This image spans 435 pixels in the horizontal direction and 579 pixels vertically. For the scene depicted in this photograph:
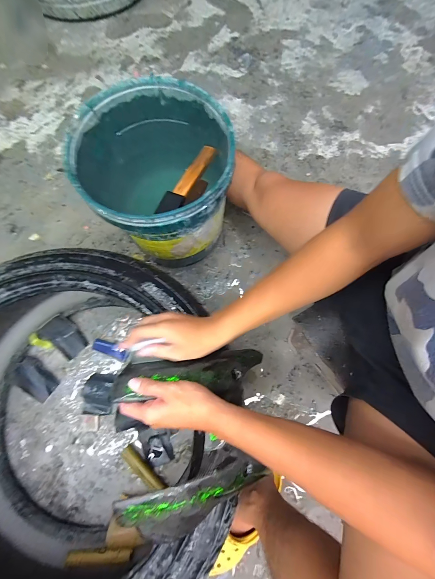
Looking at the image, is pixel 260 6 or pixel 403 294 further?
pixel 260 6

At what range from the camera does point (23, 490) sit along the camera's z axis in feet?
1.951

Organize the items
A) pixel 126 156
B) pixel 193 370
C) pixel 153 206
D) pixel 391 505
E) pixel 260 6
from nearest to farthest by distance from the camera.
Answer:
pixel 391 505
pixel 193 370
pixel 126 156
pixel 153 206
pixel 260 6

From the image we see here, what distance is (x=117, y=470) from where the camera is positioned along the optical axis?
0.615 meters

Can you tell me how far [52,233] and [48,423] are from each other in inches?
21.40

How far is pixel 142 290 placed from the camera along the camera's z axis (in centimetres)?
46.1

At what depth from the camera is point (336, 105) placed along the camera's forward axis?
2.840ft

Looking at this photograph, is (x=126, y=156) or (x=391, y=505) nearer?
(x=391, y=505)

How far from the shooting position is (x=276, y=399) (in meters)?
0.640

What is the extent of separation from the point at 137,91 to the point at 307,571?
804 millimetres

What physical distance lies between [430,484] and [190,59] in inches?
50.37

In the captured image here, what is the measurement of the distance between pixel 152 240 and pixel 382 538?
52.5cm

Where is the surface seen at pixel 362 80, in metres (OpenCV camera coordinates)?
(0.515, -0.741, 0.882)

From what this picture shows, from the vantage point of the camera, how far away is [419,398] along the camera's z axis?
262 millimetres

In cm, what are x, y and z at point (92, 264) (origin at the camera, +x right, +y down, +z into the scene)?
(-23.9, -4.8, 47.7)

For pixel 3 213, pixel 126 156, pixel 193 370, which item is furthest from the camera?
pixel 3 213

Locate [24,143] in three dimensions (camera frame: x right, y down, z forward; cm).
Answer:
(-66.9, -50.9, 86.4)

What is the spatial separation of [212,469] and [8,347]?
0.681 metres

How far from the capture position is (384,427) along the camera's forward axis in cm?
31.0

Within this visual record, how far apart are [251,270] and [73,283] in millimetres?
451

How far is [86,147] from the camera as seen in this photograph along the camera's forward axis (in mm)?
532

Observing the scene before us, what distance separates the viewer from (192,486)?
316mm

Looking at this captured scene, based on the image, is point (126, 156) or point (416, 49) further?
point (416, 49)
